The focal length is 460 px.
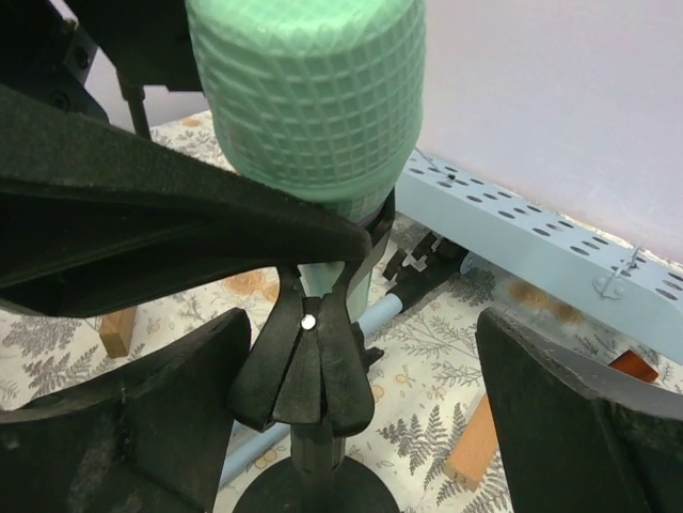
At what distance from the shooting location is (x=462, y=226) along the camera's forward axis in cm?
38.1

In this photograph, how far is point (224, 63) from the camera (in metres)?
0.070

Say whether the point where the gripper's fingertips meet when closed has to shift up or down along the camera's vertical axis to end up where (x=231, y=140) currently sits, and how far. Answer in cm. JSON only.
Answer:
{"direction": "up", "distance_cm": 4.2}

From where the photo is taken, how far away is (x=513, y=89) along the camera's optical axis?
0.563 meters

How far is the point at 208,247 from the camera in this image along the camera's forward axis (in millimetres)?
105

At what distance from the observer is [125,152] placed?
0.076 meters

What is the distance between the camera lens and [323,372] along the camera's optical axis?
0.406 feet

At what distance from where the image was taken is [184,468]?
98 millimetres

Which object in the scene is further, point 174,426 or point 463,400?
point 463,400

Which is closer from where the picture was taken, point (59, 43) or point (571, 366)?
point (571, 366)

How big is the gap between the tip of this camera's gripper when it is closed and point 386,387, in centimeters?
24.0

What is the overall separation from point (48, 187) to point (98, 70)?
2.406ft

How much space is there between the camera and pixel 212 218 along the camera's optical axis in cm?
9.0

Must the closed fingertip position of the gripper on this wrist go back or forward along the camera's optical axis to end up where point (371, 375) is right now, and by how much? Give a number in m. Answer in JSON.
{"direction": "forward", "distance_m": 0.232}

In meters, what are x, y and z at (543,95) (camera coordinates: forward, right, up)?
(0.542, 0.243, 0.193)

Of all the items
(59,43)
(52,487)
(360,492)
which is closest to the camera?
(52,487)

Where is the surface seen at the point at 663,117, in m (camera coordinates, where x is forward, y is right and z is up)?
(0.470, 0.342, 0.148)

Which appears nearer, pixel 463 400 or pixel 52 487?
pixel 52 487

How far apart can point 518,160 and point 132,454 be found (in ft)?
2.005

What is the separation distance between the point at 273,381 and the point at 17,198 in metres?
0.071

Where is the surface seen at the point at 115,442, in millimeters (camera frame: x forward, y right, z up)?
(72, -35, -29)

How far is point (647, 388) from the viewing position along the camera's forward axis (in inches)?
3.15

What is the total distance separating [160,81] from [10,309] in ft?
0.232

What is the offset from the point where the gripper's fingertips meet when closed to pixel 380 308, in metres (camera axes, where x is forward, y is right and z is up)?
(0.245, 0.027, -0.024)

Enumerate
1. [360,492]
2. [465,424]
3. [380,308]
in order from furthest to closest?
[380,308] → [465,424] → [360,492]

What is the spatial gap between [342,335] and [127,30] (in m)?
0.095

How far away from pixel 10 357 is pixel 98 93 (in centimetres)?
45.4
